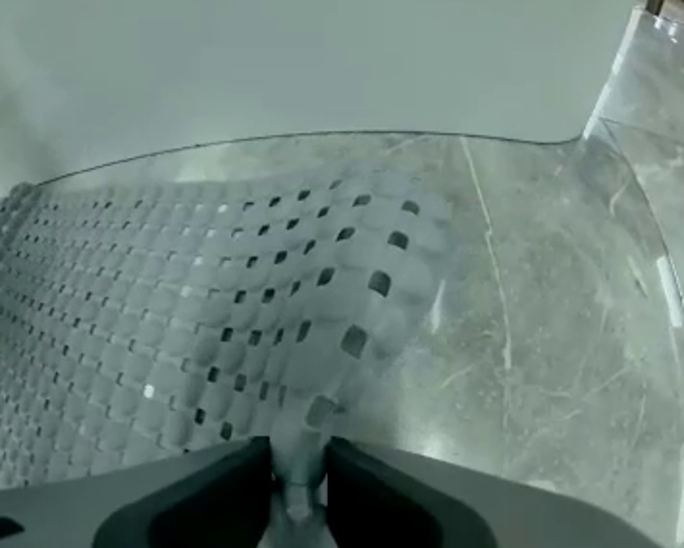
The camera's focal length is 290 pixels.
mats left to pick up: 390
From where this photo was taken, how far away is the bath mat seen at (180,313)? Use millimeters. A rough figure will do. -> That's 195 millimeters.
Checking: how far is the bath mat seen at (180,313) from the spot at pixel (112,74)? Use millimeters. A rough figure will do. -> Straight line: 252 millimeters.
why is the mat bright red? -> it isn't red, the mat looks grey.
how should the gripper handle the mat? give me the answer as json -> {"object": "mat", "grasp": "pinch the edge between both fingers", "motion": "lift slowly and let it bend", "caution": "it's flexible and may slip, so keep a firm hold"}
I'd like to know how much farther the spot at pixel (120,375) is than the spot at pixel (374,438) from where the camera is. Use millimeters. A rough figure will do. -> Close to 30 millimeters.
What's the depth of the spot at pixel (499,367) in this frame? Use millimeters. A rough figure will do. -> Close to 161 millimeters.
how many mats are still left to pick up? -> 390 mats
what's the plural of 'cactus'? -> it's 'cacti', though 'cactuses' is fine too.
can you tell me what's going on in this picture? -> a gripper with dark fingertips is at the edge of a grey mat full of holes, which lies on a shiny marble-look floor next to a smooth pale surface.
